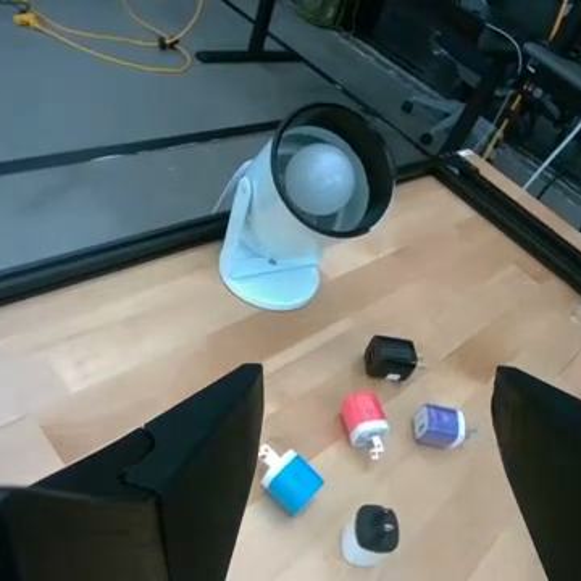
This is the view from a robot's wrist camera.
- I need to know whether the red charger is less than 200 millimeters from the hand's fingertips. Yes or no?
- no
